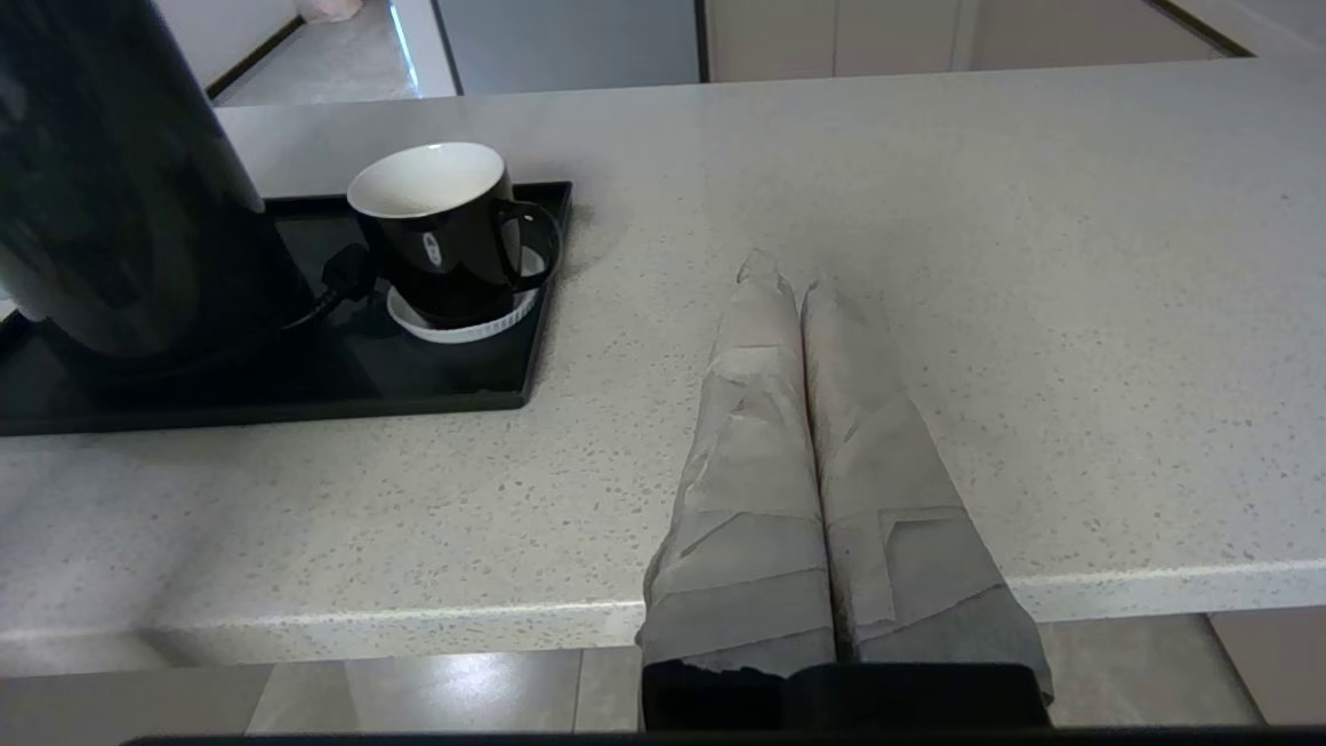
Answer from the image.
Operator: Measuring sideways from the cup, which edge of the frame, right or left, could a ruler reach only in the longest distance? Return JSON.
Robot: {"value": "right"}
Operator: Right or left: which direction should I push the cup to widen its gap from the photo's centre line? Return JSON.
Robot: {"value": "left"}
